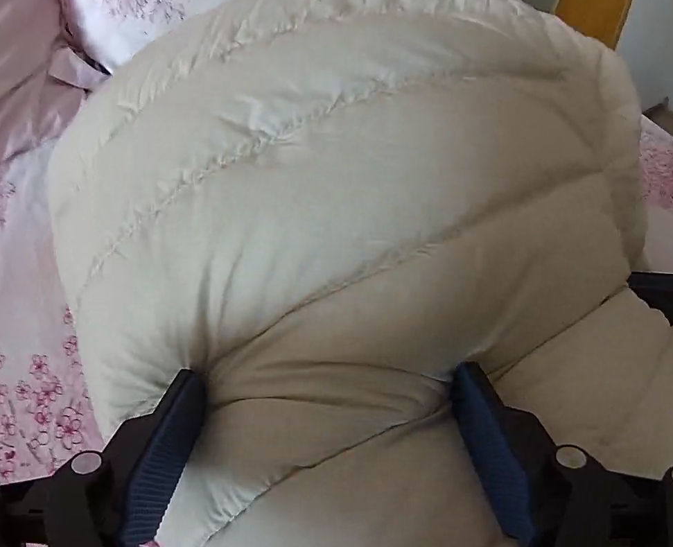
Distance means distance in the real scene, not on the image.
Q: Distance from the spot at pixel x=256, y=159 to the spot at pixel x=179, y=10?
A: 25.7cm.
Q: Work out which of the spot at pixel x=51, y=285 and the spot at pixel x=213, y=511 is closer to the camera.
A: The spot at pixel x=213, y=511.
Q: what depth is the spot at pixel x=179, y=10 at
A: 27.3cm.
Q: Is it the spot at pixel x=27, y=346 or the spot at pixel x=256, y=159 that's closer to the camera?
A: The spot at pixel x=256, y=159.
